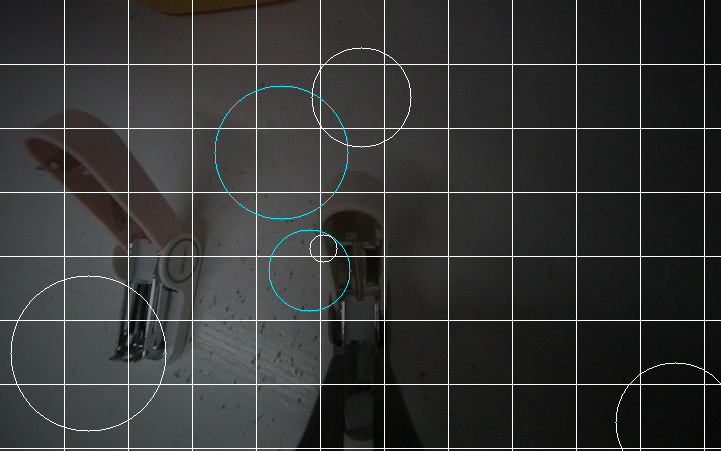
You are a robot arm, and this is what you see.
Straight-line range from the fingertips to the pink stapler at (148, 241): 114 mm.
